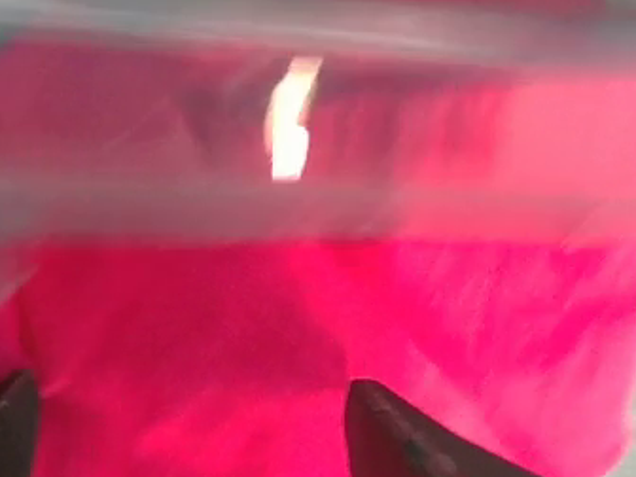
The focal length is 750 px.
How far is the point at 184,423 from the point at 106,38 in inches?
3.15

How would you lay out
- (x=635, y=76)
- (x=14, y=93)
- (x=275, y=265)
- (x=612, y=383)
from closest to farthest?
(x=14, y=93), (x=275, y=265), (x=635, y=76), (x=612, y=383)

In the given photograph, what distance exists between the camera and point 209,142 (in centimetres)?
14.6

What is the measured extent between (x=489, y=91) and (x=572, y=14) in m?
0.02

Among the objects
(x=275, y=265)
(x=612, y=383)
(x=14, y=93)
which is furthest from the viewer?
(x=612, y=383)

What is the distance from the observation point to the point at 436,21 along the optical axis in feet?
0.52

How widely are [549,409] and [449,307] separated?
47mm

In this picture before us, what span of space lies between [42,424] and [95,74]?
0.234 ft

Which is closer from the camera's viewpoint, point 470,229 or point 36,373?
point 36,373

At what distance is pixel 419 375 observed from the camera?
180 millimetres

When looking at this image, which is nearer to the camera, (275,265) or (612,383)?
(275,265)

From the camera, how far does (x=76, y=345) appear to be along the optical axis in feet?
0.47

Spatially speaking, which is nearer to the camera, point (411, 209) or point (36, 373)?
point (36, 373)

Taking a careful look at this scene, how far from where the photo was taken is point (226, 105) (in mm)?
145

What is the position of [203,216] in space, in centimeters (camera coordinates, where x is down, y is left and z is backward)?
(-0.4, 2.3, -14.8)

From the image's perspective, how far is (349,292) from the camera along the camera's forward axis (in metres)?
0.16

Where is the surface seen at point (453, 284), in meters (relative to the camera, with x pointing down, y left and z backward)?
(0.011, -0.030, -0.176)

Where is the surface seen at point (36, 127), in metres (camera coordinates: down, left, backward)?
(-0.020, 0.052, -0.133)

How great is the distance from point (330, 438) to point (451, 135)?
0.07 m

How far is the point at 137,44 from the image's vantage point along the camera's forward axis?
13.6cm

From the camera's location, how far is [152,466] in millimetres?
156

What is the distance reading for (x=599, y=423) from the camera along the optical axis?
0.680 feet
